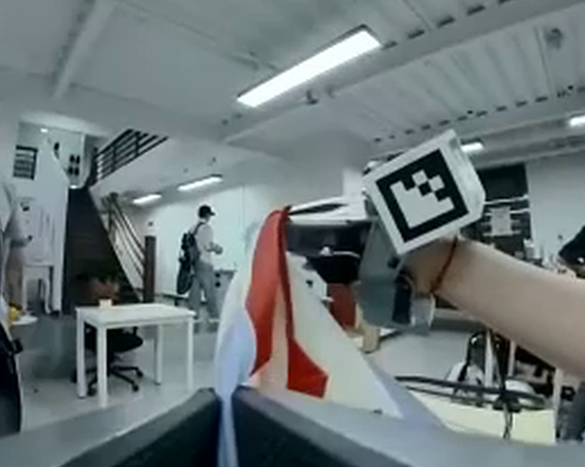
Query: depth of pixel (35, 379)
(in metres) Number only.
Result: 2.442
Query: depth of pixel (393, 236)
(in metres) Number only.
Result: 0.257
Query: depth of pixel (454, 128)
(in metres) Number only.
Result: 4.233
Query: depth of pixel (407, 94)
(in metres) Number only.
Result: 3.490
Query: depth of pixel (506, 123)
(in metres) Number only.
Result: 3.812
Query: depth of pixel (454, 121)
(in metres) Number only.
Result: 4.231
